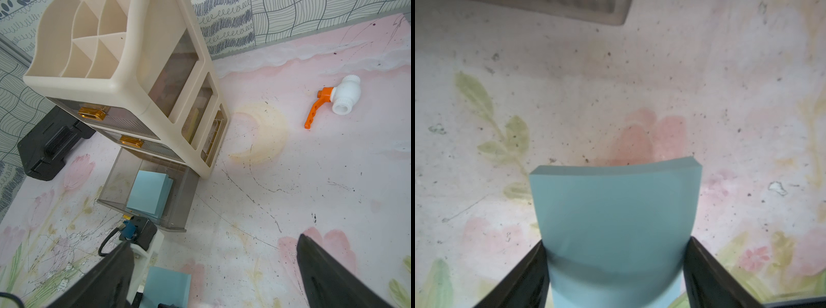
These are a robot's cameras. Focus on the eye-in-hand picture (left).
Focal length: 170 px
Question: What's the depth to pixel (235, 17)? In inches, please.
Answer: 18.0

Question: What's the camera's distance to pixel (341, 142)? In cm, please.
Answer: 30.2

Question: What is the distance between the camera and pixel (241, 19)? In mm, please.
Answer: 459

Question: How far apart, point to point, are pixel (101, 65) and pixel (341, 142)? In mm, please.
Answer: 394

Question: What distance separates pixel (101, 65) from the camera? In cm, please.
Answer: 21.7

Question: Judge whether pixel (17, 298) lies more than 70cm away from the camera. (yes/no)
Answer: No.

